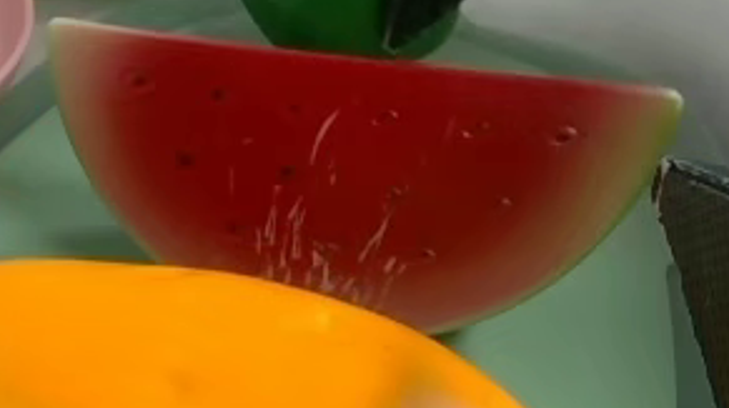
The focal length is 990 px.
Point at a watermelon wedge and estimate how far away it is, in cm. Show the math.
Location: (427, 193)
Opposite edges: (79, 156), (619, 218)
Apparent size = sqrt((619 - 79)^2 + (218 - 156)^2) = 544 px
Physical size: about 11.2 cm
Depth = focal length * physical size / apparent size = 990 * 11.2 / 544 = 20.4 cm
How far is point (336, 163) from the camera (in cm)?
20.3
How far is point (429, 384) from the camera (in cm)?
12.6
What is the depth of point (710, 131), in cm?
31.9
